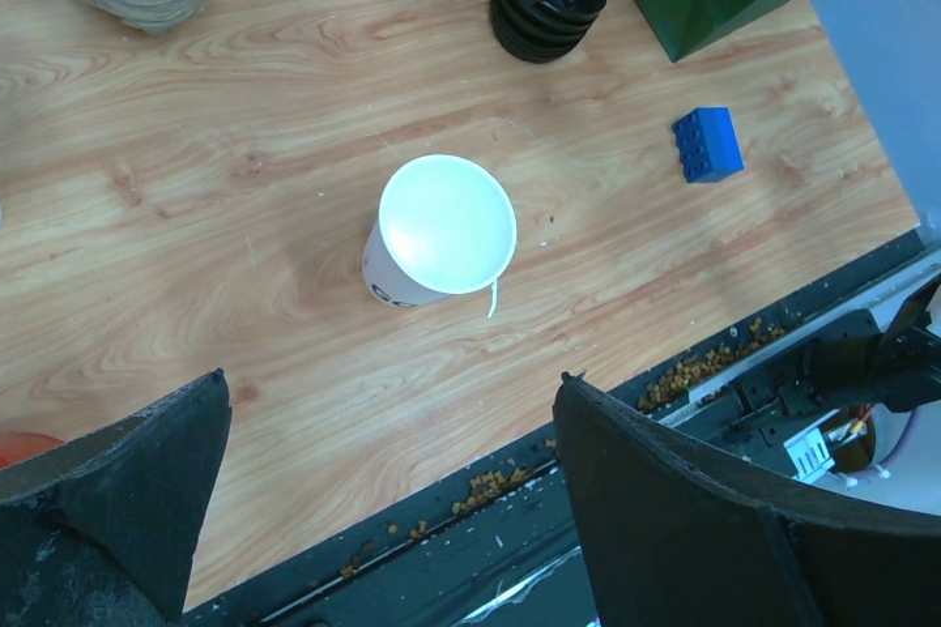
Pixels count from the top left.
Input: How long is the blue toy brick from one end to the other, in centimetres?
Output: About 7.2 centimeters.
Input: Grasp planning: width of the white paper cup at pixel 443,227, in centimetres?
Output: About 9.0 centimeters.
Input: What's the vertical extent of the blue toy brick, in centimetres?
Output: About 3.4 centimeters.
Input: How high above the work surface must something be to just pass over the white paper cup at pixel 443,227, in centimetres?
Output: About 11.1 centimeters.
